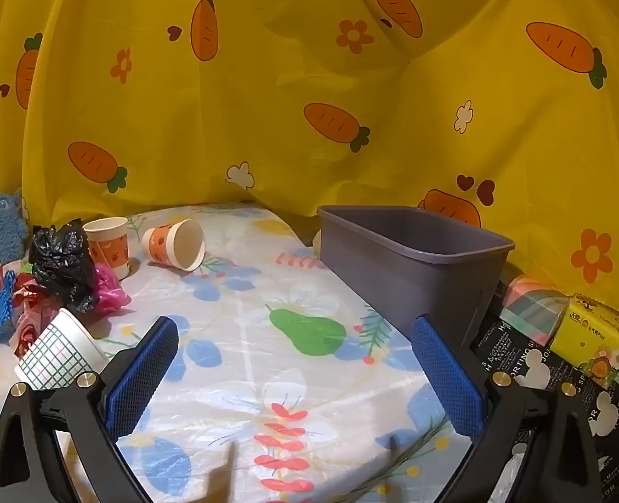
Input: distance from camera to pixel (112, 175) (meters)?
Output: 0.506 meters.
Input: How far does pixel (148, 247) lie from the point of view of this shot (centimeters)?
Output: 36.2 centimeters.
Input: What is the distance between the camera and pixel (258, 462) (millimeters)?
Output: 146 millimeters.
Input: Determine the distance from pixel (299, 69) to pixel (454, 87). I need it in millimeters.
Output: 337 millimeters.
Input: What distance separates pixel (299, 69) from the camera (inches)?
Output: 21.1 inches.
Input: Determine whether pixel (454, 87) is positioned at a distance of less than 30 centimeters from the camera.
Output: Nope.
